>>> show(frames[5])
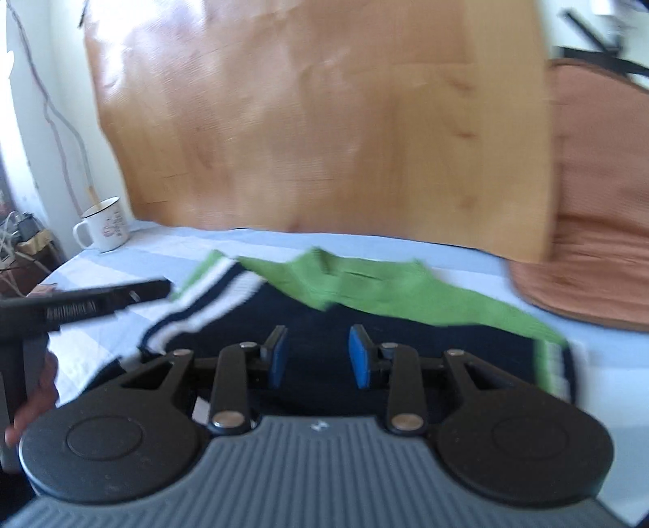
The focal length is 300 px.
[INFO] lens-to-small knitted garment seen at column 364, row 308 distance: 9.3 inches.
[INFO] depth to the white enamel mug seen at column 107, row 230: 17.7 inches.
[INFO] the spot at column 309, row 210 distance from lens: 12.8 inches.
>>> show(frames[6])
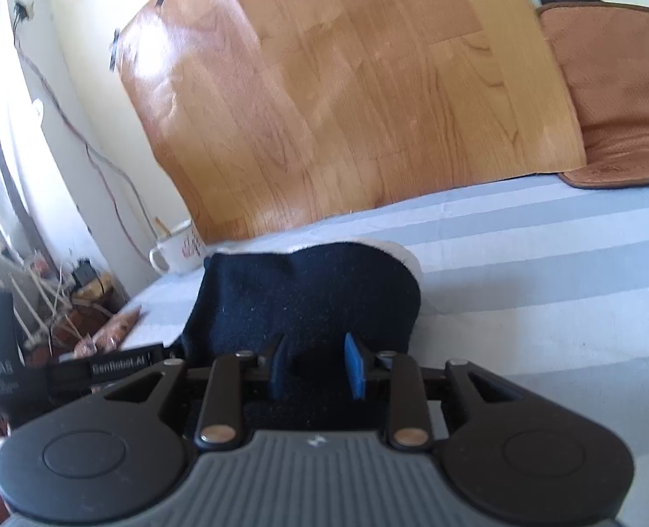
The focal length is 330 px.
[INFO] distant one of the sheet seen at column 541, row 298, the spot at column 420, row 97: The spot at column 420, row 97.
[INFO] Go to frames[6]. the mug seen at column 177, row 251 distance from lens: 21.5 inches.
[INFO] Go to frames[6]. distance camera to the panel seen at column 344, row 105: 16.1 inches.
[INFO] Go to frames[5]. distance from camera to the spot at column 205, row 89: 11.4 inches.
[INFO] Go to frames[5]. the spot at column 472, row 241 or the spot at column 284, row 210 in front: The spot at column 472, row 241.
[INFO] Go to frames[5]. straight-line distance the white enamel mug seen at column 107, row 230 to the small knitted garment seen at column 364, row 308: 19.1 inches.
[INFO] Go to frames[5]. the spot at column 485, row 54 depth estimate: 7.0 inches.
